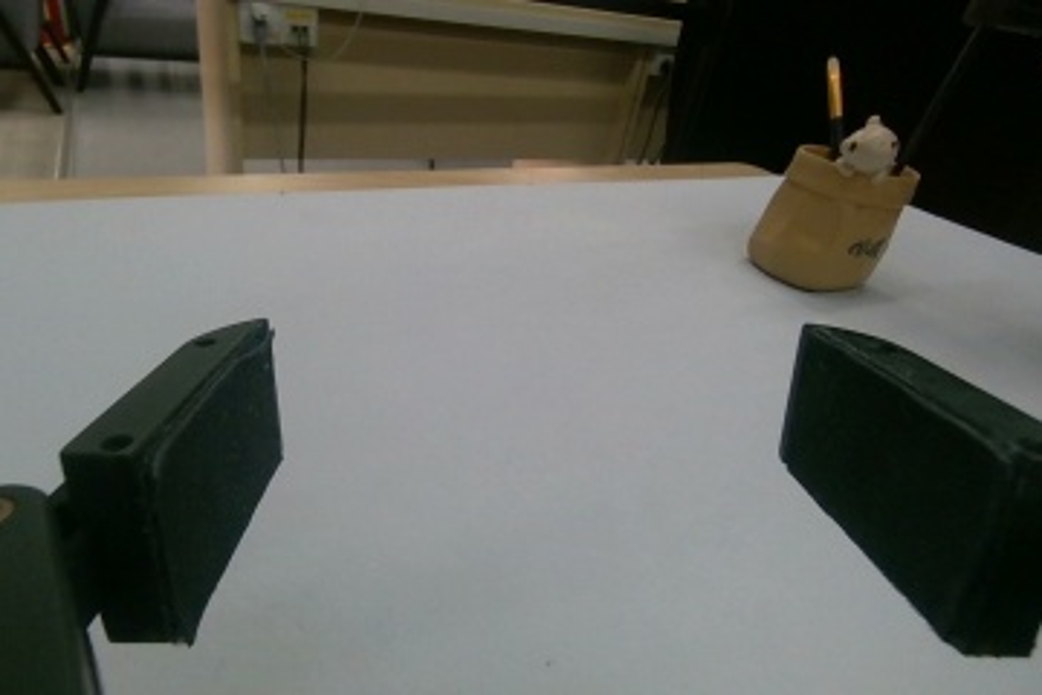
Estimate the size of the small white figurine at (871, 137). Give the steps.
Actual size ≈ 3.2 cm
Endpoints: (863, 173), (877, 117)
Apparent size = √((877 − 863)² + (173 − 117)²) = 58 px
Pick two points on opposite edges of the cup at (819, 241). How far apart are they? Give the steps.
Actual size ≈ 7.1 cm
Endpoints: (798, 285), (853, 173)
Apparent size = √((853 − 798)² + (285 − 173)²) = 125 px
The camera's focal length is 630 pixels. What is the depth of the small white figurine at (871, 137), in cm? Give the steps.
Depth = focal length × actual size ÷ apparent size = 630 × 3.2 ÷ 58 = 34.8 cm
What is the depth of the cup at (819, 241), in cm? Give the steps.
Depth = focal length × actual size ÷ apparent size = 630 × 7.1 ÷ 125 = 35.8 cm
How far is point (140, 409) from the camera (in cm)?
7.3
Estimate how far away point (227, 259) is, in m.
0.324
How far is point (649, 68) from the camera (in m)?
1.833
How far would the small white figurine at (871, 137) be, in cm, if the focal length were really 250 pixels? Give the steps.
Depth = focal length × actual size ÷ apparent size = 250 × 3.2 ÷ 58 = 13.8 cm
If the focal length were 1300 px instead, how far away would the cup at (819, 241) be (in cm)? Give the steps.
Depth = focal length × actual size ÷ apparent size = 1300 × 7.1 ÷ 125 = 73.8 cm
